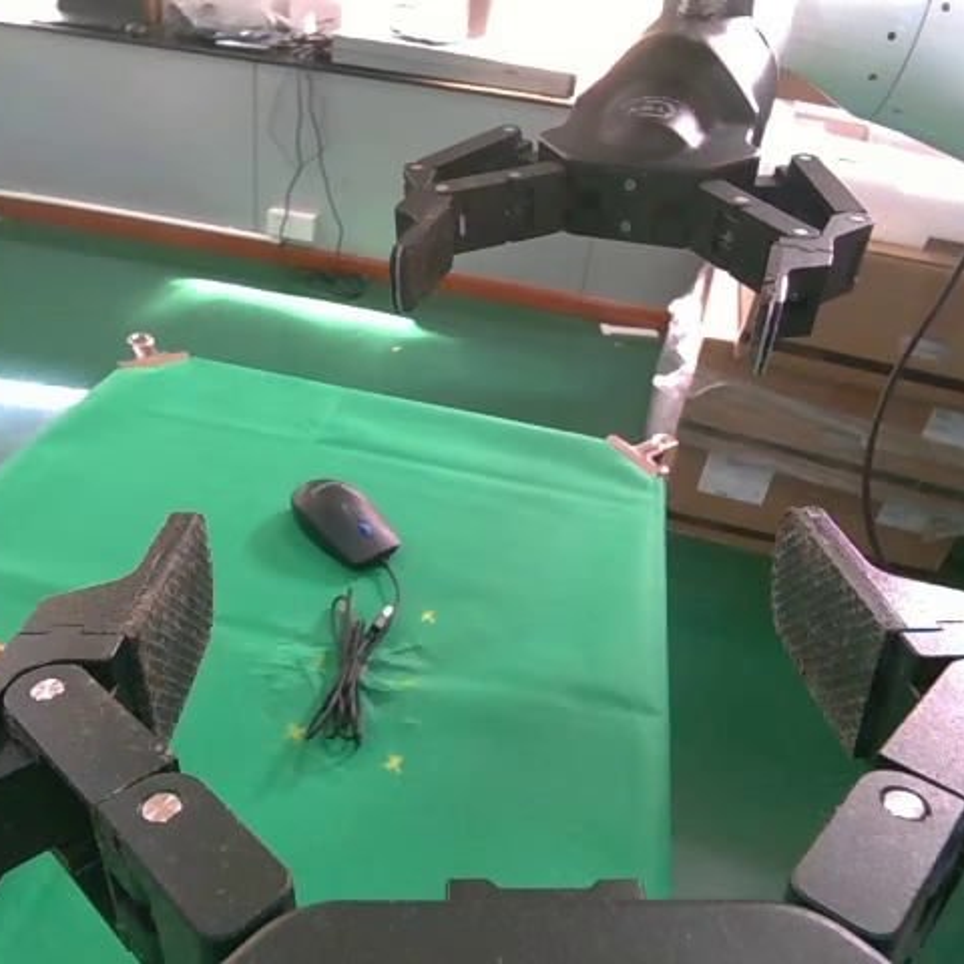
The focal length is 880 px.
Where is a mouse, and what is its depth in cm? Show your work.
Position in the image: (340, 517)
Edges: (321, 545), (368, 498)
Size in pixels = sqrt((368 - 321)^2 + (545 - 498)^2) = 66 px
Real size ≈ 5.9 cm
Distance from the camera = focal length * real size / size in pixels = 880 * 5.9 / 66 = 78.7 cm
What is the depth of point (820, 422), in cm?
186.0
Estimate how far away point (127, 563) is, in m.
0.697
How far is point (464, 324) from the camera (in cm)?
313.0
